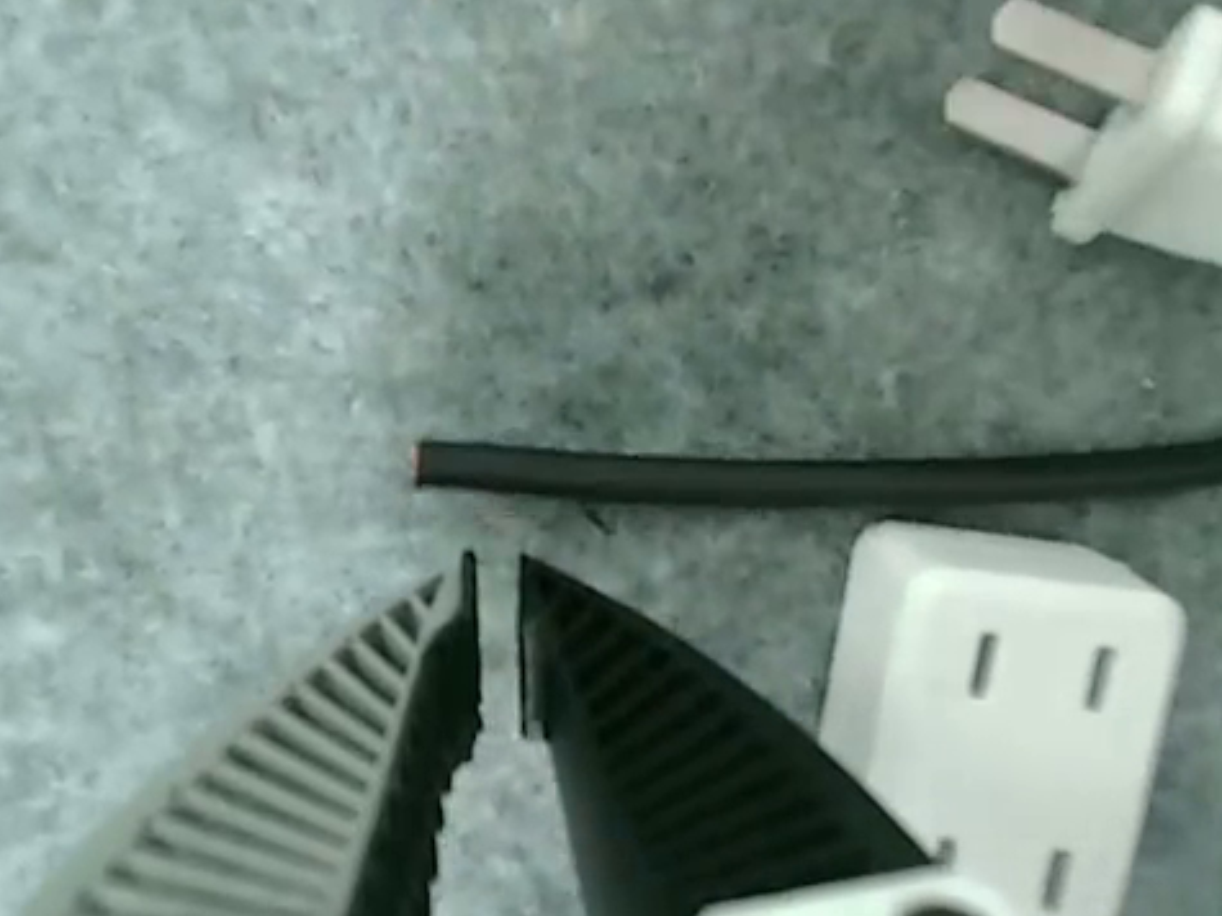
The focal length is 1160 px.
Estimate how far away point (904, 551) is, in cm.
12.0
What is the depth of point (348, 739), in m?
0.094
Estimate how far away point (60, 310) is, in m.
0.124
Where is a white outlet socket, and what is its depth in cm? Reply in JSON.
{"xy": [1009, 714], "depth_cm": 11.6}
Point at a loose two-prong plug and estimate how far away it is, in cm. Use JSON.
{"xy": [1202, 160], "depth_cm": 10.5}
